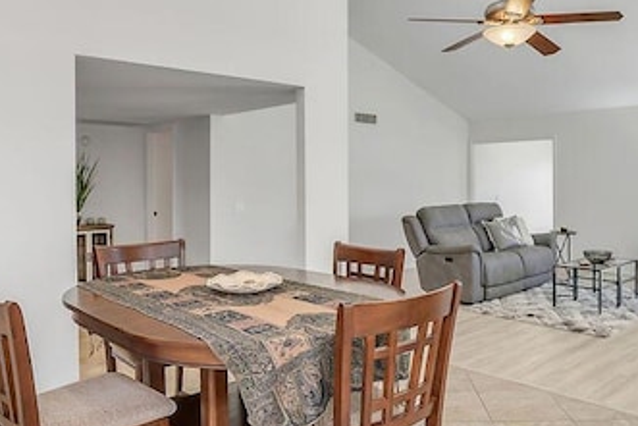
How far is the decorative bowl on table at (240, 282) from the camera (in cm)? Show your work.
Edges: (205, 282), (283, 282)
Actual size ≈ 30.1 cm
Size in pixels = 283 − 205 = 78 px
Focal length ≈ 570 px
Distance = focal length × actual size / size in pixels = 570 × 30.1 / 78 = 220.0 cm
